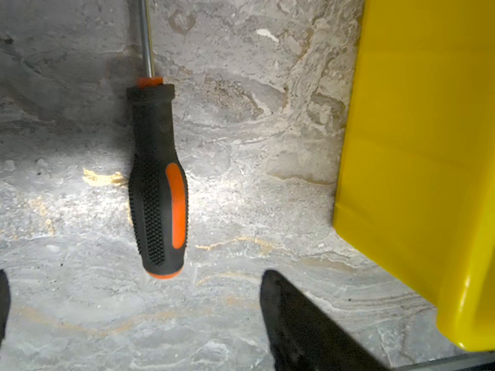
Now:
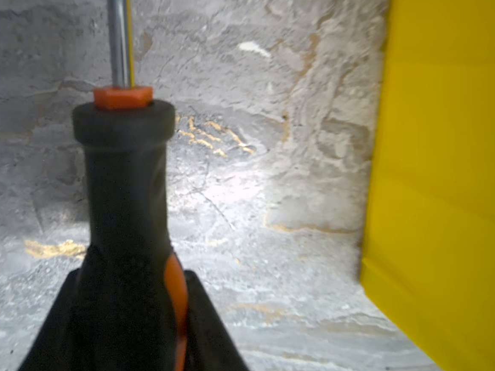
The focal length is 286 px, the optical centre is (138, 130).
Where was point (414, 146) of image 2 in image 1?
[375, 112]
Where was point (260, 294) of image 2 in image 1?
[258, 229]
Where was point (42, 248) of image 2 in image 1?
[96, 177]
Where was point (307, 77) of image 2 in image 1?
[303, 60]
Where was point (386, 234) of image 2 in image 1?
[354, 181]
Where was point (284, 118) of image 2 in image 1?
[285, 89]
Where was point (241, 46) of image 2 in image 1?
[258, 32]
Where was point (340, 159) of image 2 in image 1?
[323, 125]
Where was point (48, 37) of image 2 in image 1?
[121, 10]
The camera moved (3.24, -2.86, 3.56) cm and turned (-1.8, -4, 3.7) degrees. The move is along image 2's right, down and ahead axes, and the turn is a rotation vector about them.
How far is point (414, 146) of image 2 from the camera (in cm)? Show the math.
In image 1: (375, 112)
Lens distortion: small
Without the rotation = (375, 112) rotated by (1.8, 4, -3.7) degrees = (410, 85)
Shift in y = 85 - 146 = -61 px
Pixels from centre = 85 - 130 = -45 px
Depth = (focal length · move down - pixels from centre · move ahead) / shift = (286 · (-2.86) - (-45) · 3.56) / (-61) = (-817.96 - (-160.2)) / (-61) = -657.76 / (-61) = 10.8 cm
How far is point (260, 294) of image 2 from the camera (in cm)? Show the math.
In image 1: (258, 229)
Lens distortion: small, but non-square pixels can throw off triangulation
Estimated depth ≈ 14.2 cm
